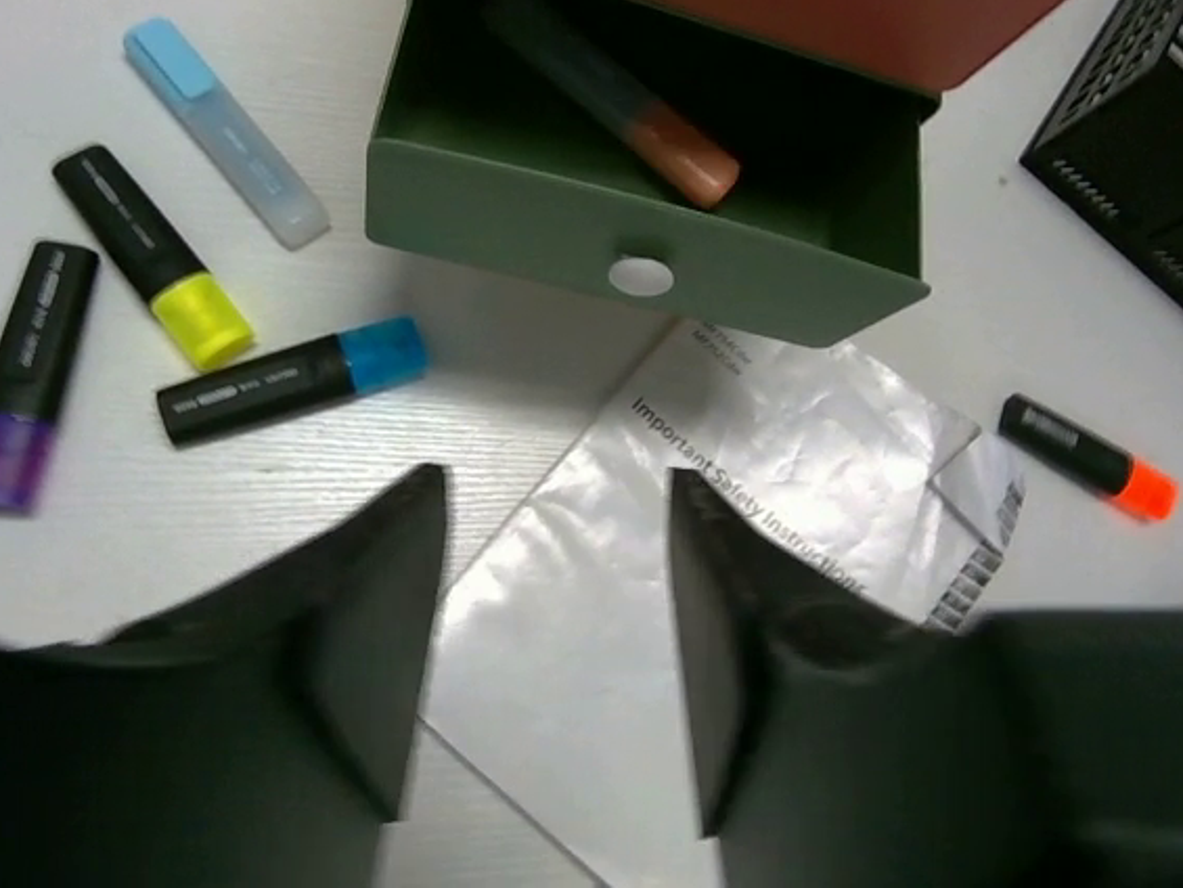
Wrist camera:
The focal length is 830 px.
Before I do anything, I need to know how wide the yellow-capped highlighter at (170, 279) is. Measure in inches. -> 1.0 in
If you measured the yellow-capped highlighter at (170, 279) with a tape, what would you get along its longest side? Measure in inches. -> 4.2 in
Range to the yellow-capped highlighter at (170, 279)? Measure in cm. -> 32.5 cm
